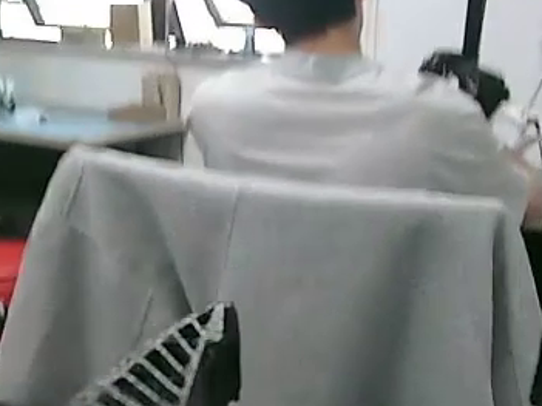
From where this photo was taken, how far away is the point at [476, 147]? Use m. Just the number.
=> 0.792
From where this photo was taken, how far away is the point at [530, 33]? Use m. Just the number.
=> 1.678
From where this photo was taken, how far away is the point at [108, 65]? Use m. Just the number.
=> 2.195
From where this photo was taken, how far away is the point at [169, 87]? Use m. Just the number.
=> 2.078
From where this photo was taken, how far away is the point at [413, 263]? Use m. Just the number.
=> 0.657
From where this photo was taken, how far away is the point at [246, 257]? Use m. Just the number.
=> 0.699
